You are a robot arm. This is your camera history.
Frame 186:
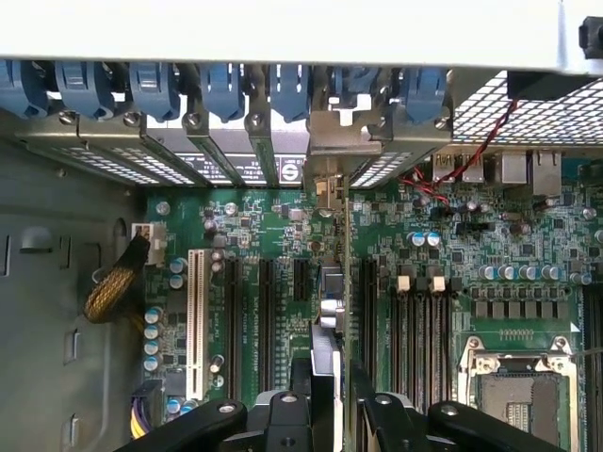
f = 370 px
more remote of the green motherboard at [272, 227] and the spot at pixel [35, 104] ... The green motherboard at [272, 227]
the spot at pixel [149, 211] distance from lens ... 230mm
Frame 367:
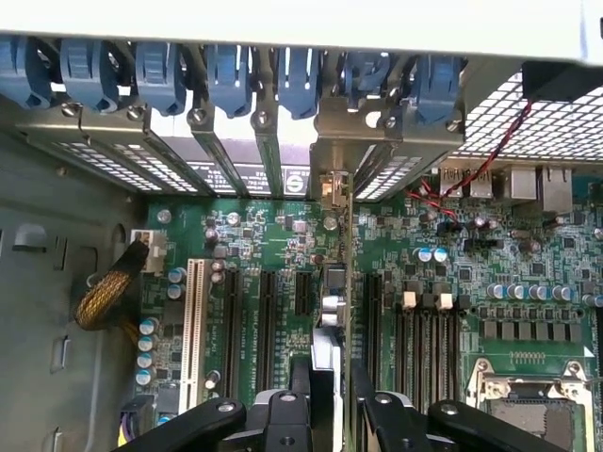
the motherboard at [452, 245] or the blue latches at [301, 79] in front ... The blue latches
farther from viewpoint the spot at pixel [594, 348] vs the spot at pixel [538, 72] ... The spot at pixel [594, 348]
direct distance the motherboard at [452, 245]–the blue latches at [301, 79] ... 162mm
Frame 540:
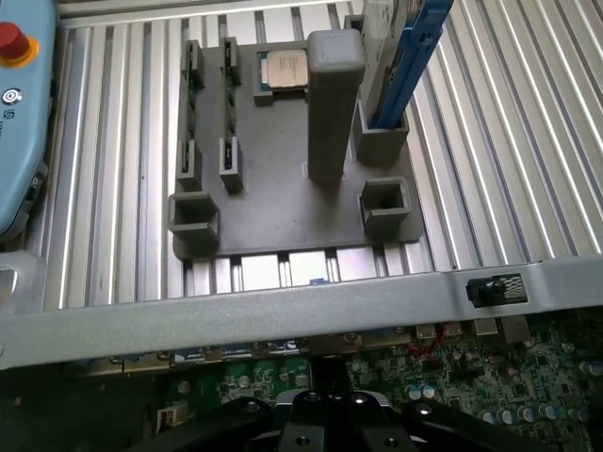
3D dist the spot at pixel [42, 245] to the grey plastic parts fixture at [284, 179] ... 211mm
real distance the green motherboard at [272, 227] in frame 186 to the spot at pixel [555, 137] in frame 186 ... 161mm
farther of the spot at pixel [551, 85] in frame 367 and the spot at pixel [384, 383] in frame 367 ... The spot at pixel [384, 383] in frame 367
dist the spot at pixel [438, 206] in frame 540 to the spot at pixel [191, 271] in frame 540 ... 216mm
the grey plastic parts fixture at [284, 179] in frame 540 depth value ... 325mm
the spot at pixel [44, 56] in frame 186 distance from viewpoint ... 79mm
